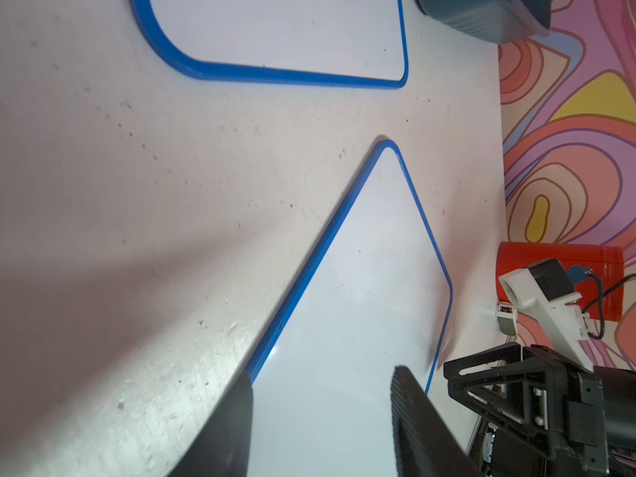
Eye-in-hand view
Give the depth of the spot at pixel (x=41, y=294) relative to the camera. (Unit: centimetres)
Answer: Roughly 8.3 cm.
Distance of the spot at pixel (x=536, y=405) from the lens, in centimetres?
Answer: Roughly 24.3 cm.
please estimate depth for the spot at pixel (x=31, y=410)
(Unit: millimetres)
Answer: Roughly 83 mm.
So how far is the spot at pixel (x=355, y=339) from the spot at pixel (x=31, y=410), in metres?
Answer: Roughly 0.163 m.
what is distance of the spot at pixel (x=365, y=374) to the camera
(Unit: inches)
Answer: Roughly 8.4 in.
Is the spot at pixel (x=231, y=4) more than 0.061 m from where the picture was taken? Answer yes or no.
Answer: Yes.
